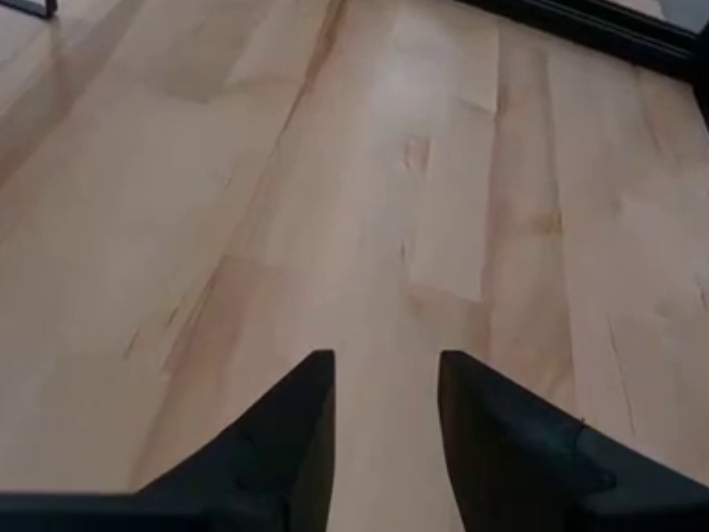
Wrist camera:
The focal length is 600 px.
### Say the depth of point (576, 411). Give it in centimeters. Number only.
28.9

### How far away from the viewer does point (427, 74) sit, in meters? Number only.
0.454

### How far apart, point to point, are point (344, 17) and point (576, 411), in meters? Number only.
0.347

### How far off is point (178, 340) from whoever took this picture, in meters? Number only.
0.254

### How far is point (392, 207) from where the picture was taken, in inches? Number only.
13.7

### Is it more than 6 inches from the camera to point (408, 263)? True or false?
true

